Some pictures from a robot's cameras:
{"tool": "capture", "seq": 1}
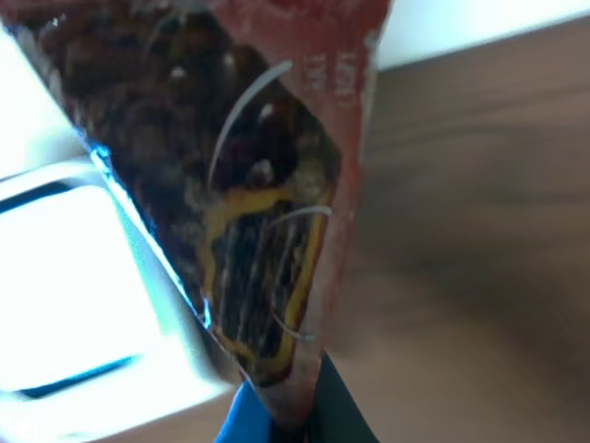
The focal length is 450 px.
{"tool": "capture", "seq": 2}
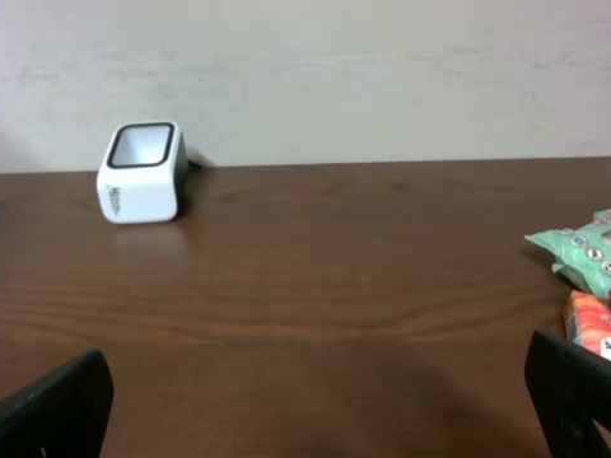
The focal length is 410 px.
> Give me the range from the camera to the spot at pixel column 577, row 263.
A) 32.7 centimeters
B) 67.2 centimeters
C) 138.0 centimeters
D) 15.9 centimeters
A
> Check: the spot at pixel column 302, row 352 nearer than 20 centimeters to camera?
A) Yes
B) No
B
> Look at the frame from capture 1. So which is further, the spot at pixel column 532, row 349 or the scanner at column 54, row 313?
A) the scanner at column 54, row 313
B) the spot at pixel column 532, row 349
B
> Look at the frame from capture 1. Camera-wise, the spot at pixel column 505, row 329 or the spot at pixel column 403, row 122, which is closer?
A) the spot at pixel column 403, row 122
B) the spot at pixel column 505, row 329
B
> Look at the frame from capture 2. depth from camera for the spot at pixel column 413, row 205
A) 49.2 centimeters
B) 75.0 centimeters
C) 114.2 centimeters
A
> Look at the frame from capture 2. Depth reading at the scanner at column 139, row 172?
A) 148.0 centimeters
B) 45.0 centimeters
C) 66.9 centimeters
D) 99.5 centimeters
B
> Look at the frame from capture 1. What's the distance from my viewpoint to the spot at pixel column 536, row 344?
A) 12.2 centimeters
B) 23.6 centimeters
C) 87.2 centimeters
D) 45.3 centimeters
B
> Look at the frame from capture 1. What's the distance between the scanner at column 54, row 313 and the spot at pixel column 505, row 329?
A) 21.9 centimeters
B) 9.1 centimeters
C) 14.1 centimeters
A
